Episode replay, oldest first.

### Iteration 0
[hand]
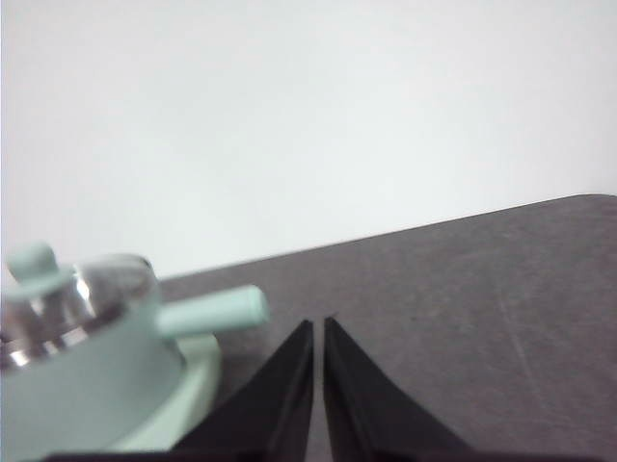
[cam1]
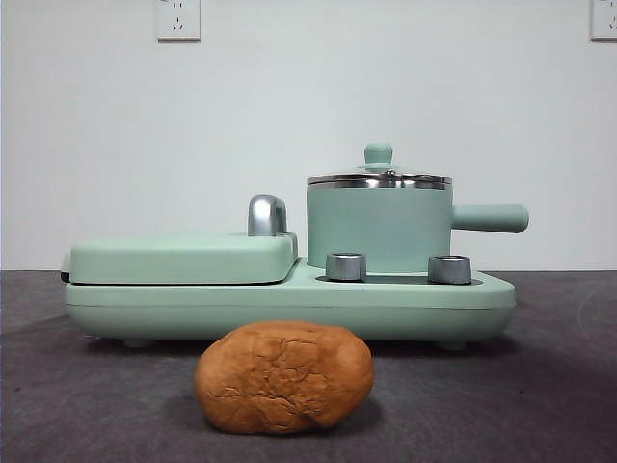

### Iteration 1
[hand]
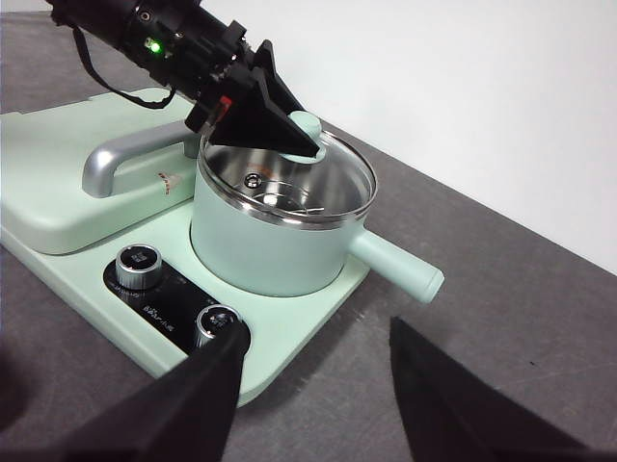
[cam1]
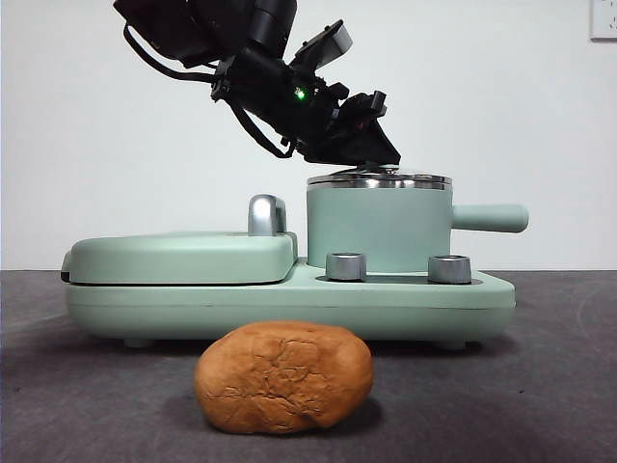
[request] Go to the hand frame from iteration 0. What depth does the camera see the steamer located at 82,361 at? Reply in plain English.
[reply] About 28.4cm from the camera.
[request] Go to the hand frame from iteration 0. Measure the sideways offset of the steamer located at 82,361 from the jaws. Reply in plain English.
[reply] My estimate is 15.3cm to the left.
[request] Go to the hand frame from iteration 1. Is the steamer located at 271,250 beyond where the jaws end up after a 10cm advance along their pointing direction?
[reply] Yes.
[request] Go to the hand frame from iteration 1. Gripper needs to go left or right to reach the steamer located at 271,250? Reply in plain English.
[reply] Left, judging by the image.
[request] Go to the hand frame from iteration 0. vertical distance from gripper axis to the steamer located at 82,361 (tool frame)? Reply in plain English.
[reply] Go 11.1cm down.
